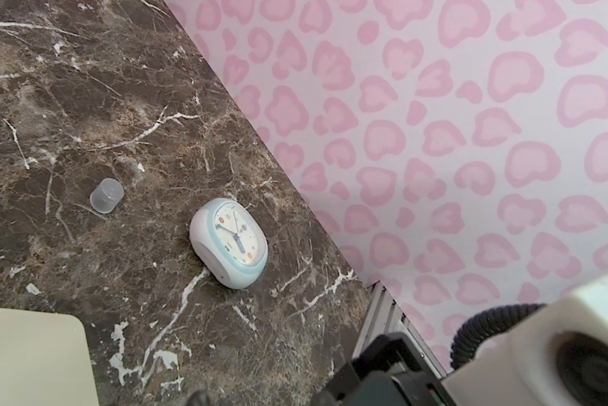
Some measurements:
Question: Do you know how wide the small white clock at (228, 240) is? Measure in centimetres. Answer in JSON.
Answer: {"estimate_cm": 10.1}

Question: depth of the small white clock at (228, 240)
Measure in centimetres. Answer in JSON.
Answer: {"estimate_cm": 46.1}

